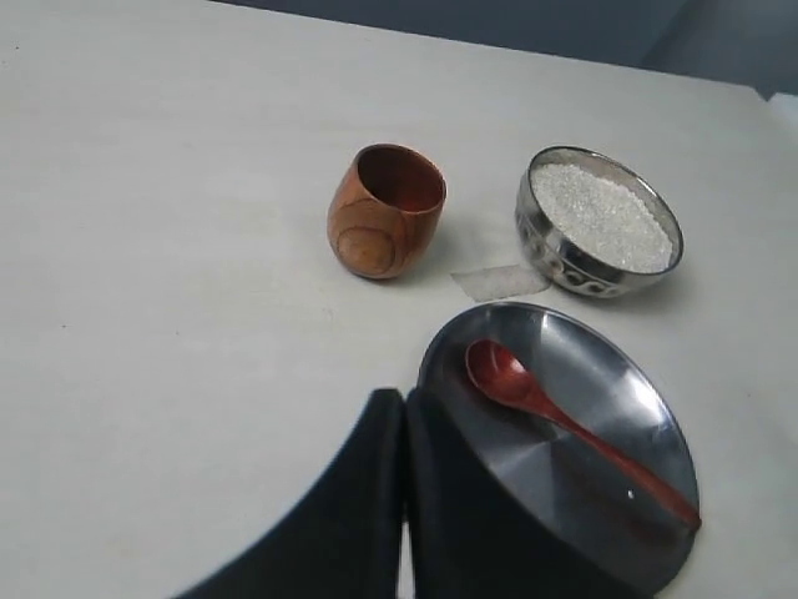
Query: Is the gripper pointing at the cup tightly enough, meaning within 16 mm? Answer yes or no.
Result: No.
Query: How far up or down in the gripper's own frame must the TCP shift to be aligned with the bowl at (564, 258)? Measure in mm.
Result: Down 79 mm.
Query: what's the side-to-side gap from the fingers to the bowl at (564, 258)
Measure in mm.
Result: Right 123 mm.
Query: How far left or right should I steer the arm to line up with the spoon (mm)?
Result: Right 66 mm.
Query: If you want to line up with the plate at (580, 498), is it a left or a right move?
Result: Right.
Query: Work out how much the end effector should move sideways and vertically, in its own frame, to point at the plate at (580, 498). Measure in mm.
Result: Right 114 mm, down 198 mm.
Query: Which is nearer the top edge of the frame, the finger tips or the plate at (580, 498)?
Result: The finger tips.
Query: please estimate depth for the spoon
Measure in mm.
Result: Approximately 417 mm.
